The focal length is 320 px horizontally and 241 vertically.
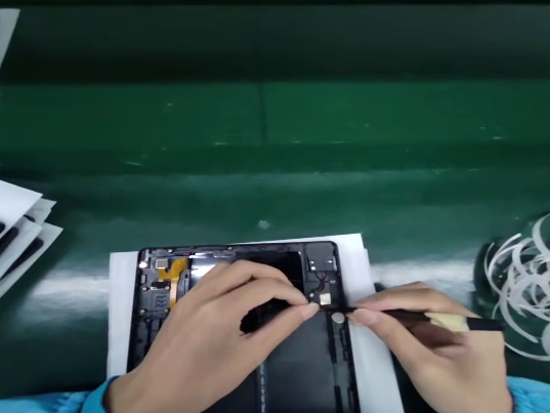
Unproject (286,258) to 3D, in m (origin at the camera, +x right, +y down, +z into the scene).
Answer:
(0.009, 0.054, 0.255)

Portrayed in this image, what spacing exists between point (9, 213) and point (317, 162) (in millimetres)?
261

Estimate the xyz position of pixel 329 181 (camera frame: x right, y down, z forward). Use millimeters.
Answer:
(52, -32, 303)

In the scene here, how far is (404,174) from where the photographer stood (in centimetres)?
30.8

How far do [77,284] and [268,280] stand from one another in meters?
0.172

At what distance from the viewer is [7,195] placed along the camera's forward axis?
25.2 centimetres

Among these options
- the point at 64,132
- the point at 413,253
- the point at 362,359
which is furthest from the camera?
the point at 64,132

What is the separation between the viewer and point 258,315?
23.8 cm

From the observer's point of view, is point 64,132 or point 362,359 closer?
point 362,359

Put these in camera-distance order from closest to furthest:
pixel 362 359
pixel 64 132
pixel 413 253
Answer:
pixel 362 359 → pixel 413 253 → pixel 64 132

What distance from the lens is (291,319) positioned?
217mm

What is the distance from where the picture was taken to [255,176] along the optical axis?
1.003 ft

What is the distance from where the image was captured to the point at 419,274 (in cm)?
27.6

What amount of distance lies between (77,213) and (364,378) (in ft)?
0.965

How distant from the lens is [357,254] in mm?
259

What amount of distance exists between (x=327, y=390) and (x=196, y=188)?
0.234m

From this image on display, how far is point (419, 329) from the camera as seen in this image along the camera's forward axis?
0.777ft

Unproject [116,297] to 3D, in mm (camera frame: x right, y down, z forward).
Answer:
(-119, 91, 246)

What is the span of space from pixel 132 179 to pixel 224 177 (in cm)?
8.8

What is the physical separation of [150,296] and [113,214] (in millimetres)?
108

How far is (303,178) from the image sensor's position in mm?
304

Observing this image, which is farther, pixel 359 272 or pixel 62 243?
pixel 62 243

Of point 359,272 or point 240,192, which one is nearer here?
point 359,272
